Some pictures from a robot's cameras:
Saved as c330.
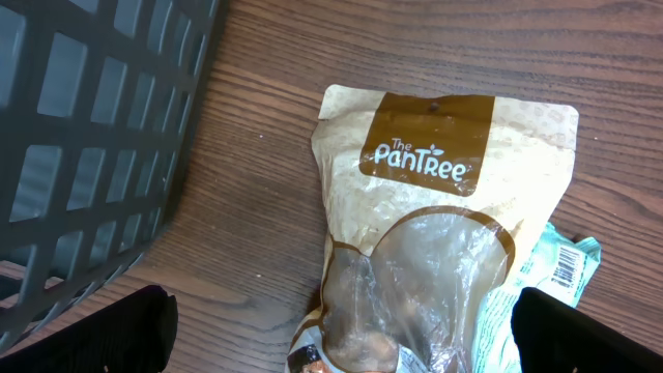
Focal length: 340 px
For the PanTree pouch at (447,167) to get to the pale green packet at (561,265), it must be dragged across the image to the right.
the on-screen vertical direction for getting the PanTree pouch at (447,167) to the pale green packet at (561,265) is down
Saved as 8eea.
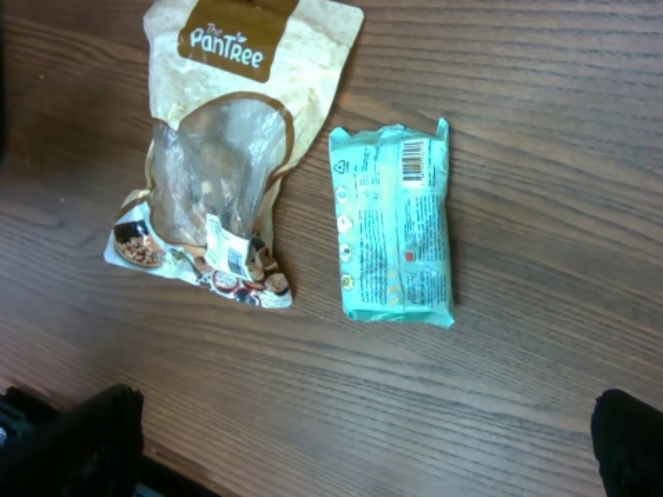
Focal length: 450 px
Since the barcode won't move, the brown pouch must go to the right in the image to meet it.
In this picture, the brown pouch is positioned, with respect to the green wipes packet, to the left.
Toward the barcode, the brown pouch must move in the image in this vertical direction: down.
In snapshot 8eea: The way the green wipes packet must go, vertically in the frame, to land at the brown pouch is up.
